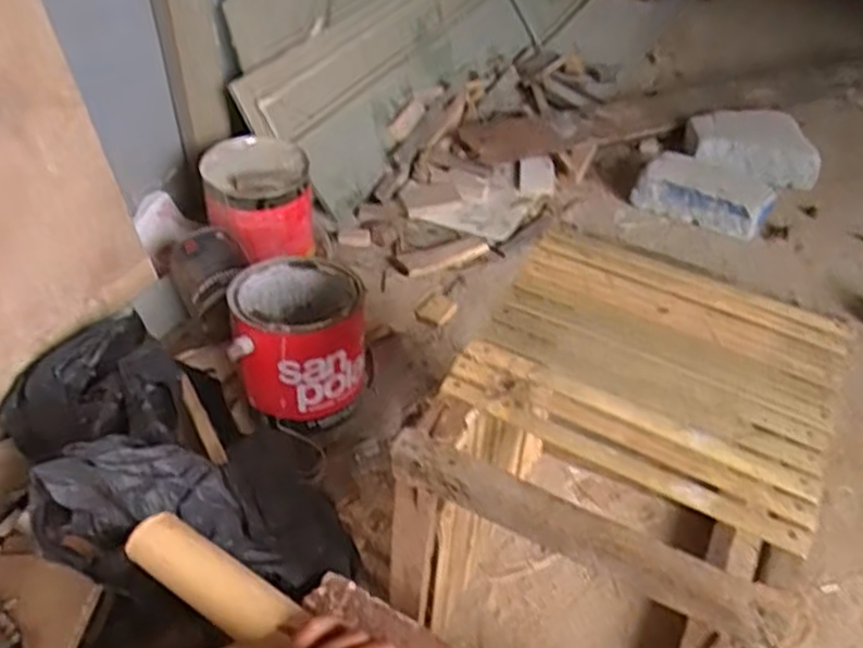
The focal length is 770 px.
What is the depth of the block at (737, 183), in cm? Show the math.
Edge pixels: (638, 176), (819, 176)
Physical span ≈ 32.2 cm
Apparent span = 819 - 638 = 181 px
Distance = focal length · physical span / apparent span = 770 · 32.2 / 181 = 137.0 cm
